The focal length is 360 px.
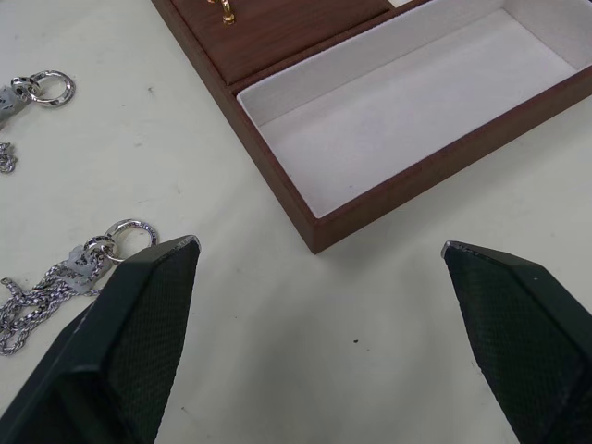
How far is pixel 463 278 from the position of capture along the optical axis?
9.3 centimetres

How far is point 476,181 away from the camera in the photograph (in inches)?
5.92

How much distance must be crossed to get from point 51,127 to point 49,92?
0.069 ft

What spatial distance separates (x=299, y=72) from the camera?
145 millimetres

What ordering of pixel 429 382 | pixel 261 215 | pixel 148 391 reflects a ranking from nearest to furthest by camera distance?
pixel 148 391
pixel 429 382
pixel 261 215

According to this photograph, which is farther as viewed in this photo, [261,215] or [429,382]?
[261,215]

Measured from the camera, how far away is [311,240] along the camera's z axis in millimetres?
129

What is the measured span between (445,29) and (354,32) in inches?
2.33

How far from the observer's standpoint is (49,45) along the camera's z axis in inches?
7.47

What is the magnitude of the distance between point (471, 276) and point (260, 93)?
0.101 meters

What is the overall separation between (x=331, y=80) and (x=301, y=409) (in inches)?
5.24

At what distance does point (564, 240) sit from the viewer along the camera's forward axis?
0.457ft

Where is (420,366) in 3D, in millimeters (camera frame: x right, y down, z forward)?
(43, 49, 122)

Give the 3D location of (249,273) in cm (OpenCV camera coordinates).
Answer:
(-1.7, 2.0, 13.9)

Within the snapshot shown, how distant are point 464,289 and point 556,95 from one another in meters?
0.091

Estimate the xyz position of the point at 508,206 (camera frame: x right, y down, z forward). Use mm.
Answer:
(87, -6, 146)

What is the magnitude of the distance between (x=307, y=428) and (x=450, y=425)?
0.147ft

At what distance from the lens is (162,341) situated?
2.97 inches

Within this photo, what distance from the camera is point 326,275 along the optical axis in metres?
0.138

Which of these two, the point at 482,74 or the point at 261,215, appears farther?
the point at 482,74

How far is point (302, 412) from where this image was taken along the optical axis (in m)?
0.120

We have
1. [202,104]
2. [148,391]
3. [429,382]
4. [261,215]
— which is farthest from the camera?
[202,104]
